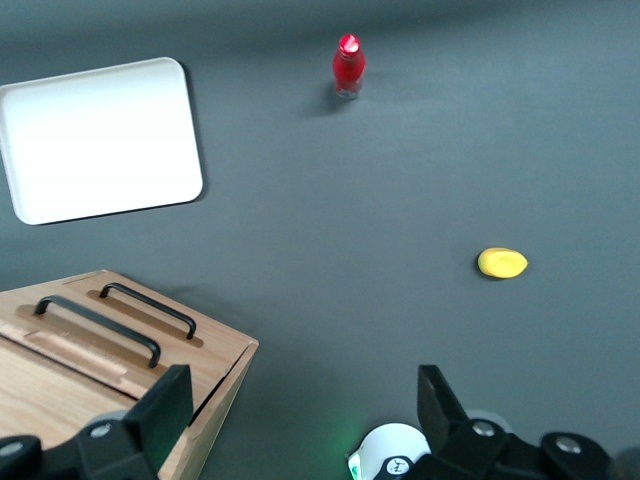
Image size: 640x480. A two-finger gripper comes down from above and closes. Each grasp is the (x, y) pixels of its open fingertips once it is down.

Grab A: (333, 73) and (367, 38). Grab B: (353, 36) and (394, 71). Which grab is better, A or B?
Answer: A

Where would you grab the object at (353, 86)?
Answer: [[329, 56], [369, 58]]

